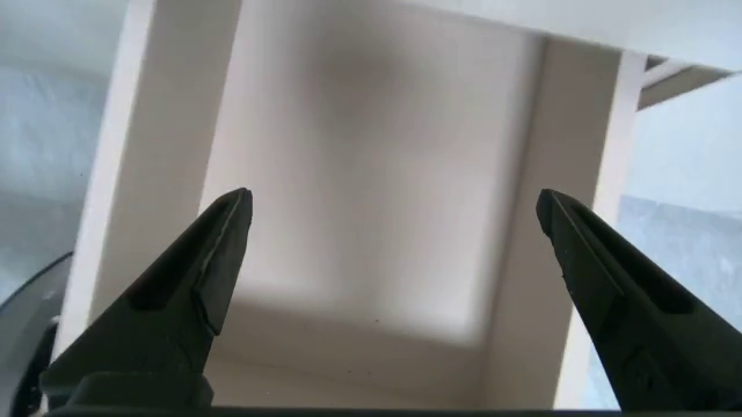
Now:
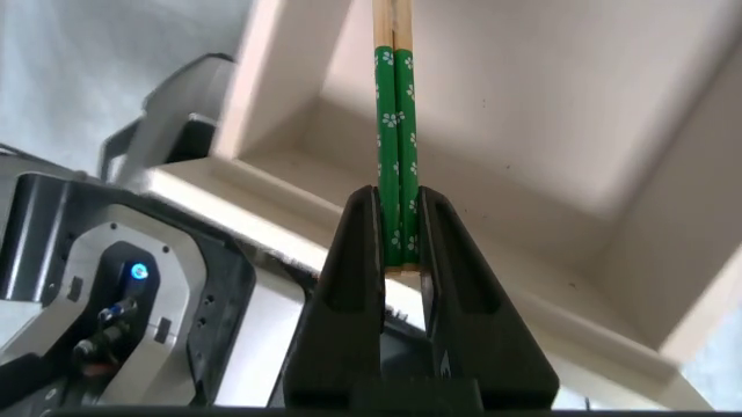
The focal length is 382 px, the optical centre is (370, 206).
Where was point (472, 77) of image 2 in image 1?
[325, 243]
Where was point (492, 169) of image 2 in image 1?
[363, 322]
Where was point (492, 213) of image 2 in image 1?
[374, 364]
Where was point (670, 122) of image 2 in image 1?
[495, 253]
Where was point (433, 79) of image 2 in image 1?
[290, 251]
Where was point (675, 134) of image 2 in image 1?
[500, 265]
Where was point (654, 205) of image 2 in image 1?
[501, 333]
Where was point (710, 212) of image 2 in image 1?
[532, 343]
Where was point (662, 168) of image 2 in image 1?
[499, 296]
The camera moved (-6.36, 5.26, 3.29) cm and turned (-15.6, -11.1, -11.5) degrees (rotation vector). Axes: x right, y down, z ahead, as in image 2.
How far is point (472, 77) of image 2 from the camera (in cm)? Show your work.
Same point in image 1: (325, 243)
Lens distortion: small
Without the rotation = (325, 243) rotated by (15.6, 11.1, 11.5) degrees = (403, 136)
Shift in x = 403 - 472 = -69 px
Pixels from centre = 403 - 370 = 33 px
Depth = (focal length * move right - pixels from centre * move ahead) / shift = (382 * (-6.36) - 33 * 3.29) / (-69) = (-2429.52 - 108.57) / (-69) = -2538.09 / (-69) = 36.8 cm
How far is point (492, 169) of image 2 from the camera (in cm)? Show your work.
Same point in image 1: (363, 322)
Lens distortion: small
Without the rotation = (363, 322) rotated by (15.6, 11.1, 11.5) degrees = (424, 219)
Shift in x = 424 - 492 = -68 px
Pixels from centre = 424 - 370 = 54 px
Depth = (focal length * move right - pixels from centre * move ahead) / shift = (382 * (-6.36) - 54 * 3.29) / (-68) = (-2429.52 - 177.66) / (-68) = -2607.18 / (-68) = 38.3 cm
